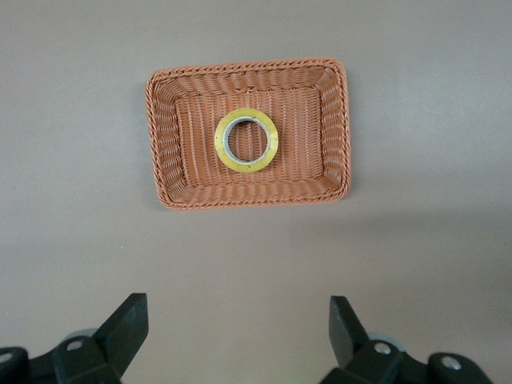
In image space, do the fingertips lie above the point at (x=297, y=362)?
yes
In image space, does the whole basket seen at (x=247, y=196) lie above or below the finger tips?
above
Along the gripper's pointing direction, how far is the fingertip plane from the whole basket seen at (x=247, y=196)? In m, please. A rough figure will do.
0.41 meters
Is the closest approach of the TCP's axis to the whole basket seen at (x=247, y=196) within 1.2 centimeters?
no
